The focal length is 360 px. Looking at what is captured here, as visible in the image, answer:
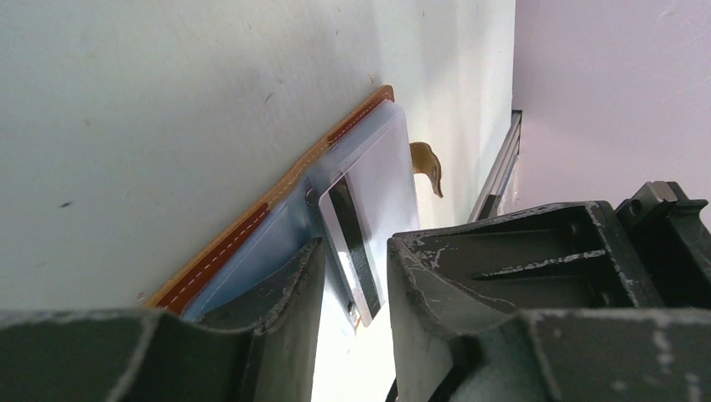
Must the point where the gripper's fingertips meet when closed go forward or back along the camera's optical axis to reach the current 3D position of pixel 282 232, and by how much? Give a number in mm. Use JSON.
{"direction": "back", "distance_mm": 21}

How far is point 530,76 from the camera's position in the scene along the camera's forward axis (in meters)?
0.56

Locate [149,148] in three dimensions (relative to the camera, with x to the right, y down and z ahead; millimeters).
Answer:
(-50, -13, 87)

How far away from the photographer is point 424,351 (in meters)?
0.07

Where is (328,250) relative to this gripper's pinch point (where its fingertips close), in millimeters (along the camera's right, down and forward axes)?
(-11, 3, 4)

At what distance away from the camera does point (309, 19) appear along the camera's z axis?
0.420 feet

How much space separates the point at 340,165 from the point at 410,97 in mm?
99

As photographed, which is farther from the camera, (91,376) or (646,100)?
(646,100)

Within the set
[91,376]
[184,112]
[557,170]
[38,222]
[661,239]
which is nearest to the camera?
[91,376]

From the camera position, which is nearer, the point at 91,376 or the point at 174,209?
the point at 91,376

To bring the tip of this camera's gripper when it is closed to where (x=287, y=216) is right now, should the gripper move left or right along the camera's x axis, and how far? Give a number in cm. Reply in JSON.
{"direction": "left", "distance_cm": 2.3}

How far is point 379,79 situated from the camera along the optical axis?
7.01 inches

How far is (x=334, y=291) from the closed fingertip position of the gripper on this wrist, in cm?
3.2

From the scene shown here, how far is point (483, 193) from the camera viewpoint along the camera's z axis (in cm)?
44.0

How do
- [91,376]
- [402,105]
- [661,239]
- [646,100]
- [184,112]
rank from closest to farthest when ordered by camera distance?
1. [91,376]
2. [184,112]
3. [661,239]
4. [402,105]
5. [646,100]

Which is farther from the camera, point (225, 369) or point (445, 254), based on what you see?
point (445, 254)

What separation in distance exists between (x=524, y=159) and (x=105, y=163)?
26.64 inches

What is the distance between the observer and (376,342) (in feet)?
0.73

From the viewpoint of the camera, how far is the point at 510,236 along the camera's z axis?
0.496ft

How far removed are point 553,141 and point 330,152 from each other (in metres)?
0.58

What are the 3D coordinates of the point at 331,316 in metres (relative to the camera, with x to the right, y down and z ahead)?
(-0.012, 0.054, 0.170)

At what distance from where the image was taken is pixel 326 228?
13.8cm

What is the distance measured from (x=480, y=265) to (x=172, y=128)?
0.12 m

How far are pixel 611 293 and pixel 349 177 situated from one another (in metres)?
0.10

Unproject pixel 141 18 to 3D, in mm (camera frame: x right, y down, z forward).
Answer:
(-49, -41, 81)

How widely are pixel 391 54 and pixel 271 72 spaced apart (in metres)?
0.09

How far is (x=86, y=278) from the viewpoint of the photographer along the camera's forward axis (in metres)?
0.08
